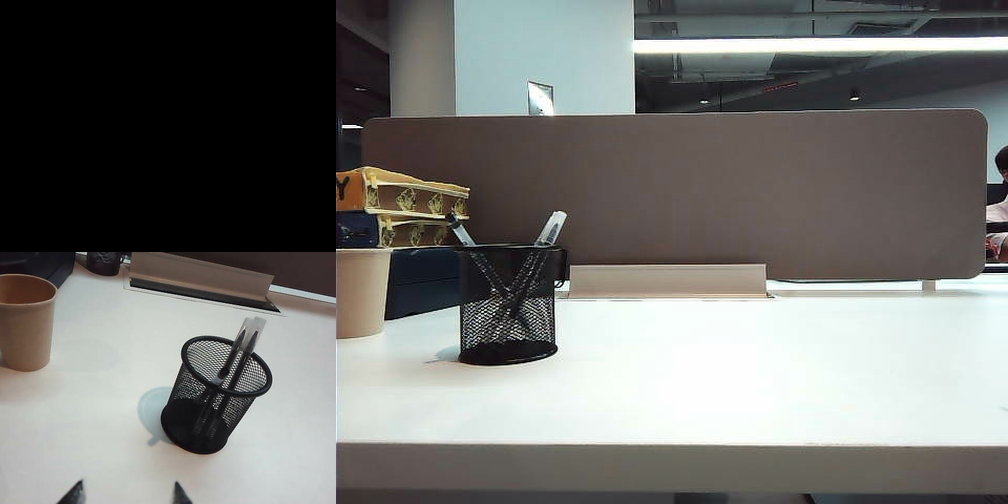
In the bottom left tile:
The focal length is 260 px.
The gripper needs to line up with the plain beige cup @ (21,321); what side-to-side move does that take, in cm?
12.9 centimetres to the left, more or less.

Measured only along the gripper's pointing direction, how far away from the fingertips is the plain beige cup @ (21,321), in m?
0.205 metres.

